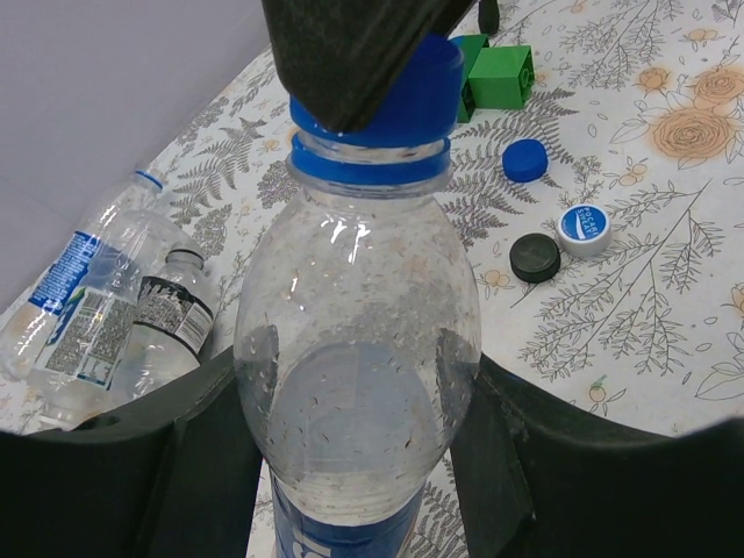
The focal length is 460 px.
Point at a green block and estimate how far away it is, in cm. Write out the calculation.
Position in the image: (502, 74)
Edge pixels: (501, 47), (501, 108)
Size in pixels = 108 - 47 = 61 px
Actual size ≈ 4.4 cm
Distance = focal length * actual size / size in pixels = 460 * 4.4 / 61 = 33.2 cm
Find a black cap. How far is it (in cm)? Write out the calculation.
Position in the image: (533, 255)
Edge pixels: (509, 258), (559, 258)
Size in pixels = 559 - 509 = 50 px
Actual size ≈ 2.9 cm
Distance = focal length * actual size / size in pixels = 460 * 2.9 / 50 = 26.7 cm
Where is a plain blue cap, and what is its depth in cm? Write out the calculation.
Position in the image: (526, 157)
Edge pixels: (502, 161), (548, 161)
Size in pixels = 548 - 502 = 46 px
Actual size ≈ 3.0 cm
Distance = focal length * actual size / size in pixels = 460 * 3.0 / 46 = 30.0 cm
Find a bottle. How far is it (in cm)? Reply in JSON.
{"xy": [357, 349], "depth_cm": 8.9}
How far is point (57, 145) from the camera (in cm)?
49.3
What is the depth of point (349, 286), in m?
0.087
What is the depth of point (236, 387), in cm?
10.1
